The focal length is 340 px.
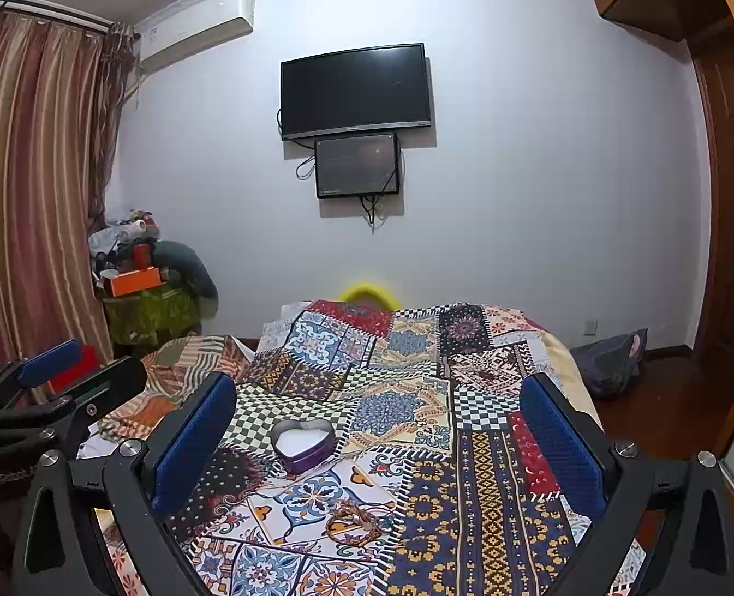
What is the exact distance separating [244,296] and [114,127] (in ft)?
5.103

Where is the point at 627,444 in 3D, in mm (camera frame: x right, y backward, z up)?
(70, -64, -41)

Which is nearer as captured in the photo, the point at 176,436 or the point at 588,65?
the point at 176,436

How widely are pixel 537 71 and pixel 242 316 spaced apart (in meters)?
2.099

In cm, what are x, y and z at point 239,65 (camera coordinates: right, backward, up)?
(-73.2, -146.8, 130.0)

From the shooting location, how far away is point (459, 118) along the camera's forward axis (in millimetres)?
1387

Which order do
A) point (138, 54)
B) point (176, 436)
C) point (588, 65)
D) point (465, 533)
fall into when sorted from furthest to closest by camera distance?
point (138, 54), point (588, 65), point (465, 533), point (176, 436)

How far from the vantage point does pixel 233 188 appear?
5.486ft

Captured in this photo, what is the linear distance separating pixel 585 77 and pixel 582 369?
4.900 feet

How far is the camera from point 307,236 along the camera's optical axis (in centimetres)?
168.1

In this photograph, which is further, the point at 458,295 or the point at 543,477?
the point at 458,295

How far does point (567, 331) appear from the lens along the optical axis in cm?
158.2

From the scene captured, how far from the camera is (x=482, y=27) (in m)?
1.211

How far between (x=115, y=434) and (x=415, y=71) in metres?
1.792

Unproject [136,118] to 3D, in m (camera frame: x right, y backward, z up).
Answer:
(-1.582, -1.652, 1.197)

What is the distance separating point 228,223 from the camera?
1.732 m

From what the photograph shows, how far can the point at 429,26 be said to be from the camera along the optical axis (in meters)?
1.259

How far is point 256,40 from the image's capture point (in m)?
1.410

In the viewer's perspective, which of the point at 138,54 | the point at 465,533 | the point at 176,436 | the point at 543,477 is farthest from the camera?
the point at 138,54

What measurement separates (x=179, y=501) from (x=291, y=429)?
1.561 ft

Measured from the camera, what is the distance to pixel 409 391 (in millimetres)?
607

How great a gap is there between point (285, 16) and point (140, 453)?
208.6 centimetres
